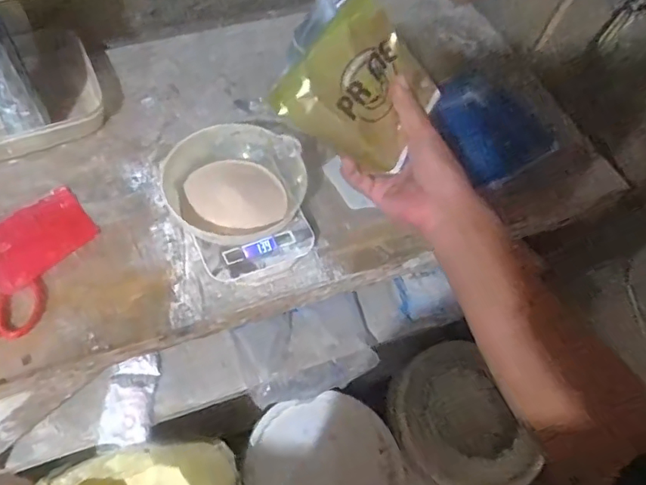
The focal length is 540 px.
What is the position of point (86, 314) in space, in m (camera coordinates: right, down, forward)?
(-0.278, 0.085, 0.611)

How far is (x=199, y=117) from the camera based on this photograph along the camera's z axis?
2.596 ft

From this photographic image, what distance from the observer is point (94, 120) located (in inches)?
29.04

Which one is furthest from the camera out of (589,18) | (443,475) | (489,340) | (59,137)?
(443,475)

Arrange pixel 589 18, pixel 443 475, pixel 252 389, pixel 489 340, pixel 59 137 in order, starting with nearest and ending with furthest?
pixel 489 340 → pixel 59 137 → pixel 589 18 → pixel 252 389 → pixel 443 475

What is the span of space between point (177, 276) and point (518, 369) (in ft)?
1.29

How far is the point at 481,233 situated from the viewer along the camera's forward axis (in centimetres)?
48.4

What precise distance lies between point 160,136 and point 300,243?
0.905 feet

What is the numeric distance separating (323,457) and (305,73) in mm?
822

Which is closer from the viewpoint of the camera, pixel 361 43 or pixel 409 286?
pixel 361 43

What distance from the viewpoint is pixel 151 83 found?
2.619 ft

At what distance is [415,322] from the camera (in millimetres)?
1014

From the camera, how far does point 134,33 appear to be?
83.2 centimetres

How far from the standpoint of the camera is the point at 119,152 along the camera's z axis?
0.74 meters

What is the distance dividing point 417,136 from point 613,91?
1.479 ft

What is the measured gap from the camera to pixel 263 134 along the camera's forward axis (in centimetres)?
70.3

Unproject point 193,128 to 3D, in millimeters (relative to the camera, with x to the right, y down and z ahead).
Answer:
(-193, -170, 775)

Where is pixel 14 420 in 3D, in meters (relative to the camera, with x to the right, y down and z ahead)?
(-0.411, 0.237, 0.690)

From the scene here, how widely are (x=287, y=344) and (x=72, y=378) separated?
16.83 inches

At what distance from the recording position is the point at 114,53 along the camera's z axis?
817mm

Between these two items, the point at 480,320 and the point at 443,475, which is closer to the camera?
the point at 480,320

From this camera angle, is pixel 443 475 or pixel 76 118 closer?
pixel 76 118

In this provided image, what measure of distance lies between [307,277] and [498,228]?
25.6 cm
